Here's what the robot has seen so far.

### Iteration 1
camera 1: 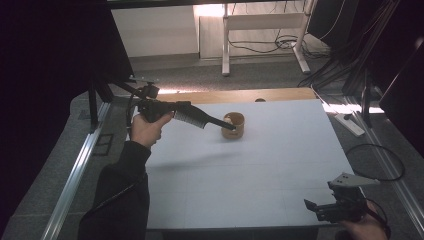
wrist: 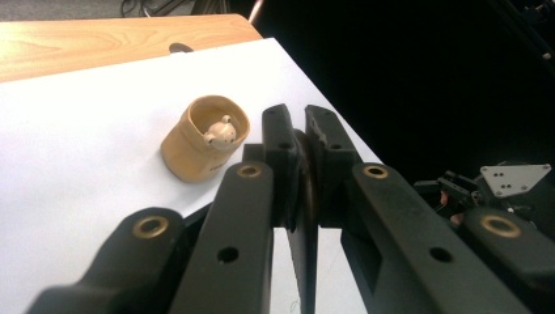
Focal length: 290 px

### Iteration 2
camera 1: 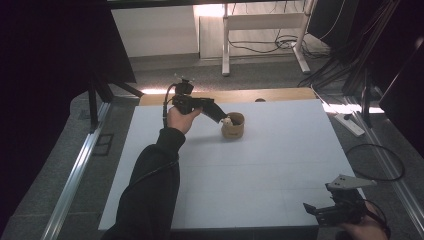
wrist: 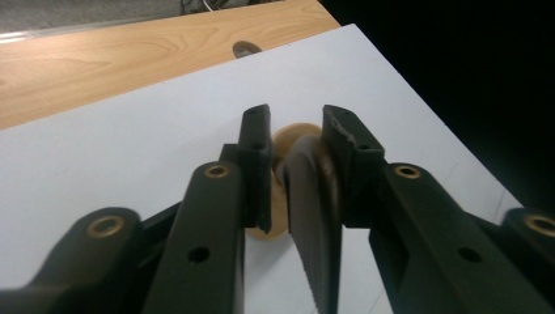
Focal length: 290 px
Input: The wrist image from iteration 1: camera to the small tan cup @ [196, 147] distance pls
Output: 293 mm
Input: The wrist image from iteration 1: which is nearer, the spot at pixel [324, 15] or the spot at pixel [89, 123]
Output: the spot at pixel [89, 123]
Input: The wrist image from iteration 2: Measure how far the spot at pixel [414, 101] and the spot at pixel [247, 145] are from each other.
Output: 475 mm
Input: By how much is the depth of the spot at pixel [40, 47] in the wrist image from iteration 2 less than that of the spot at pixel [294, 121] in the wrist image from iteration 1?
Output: 260 mm
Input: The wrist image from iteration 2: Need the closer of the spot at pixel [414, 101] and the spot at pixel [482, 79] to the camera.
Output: the spot at pixel [414, 101]
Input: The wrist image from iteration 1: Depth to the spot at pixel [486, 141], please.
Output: 1108 mm
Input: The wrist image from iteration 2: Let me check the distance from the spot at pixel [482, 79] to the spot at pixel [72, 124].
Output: 1032 mm
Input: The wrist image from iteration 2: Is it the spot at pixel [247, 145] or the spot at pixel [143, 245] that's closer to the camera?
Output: the spot at pixel [143, 245]
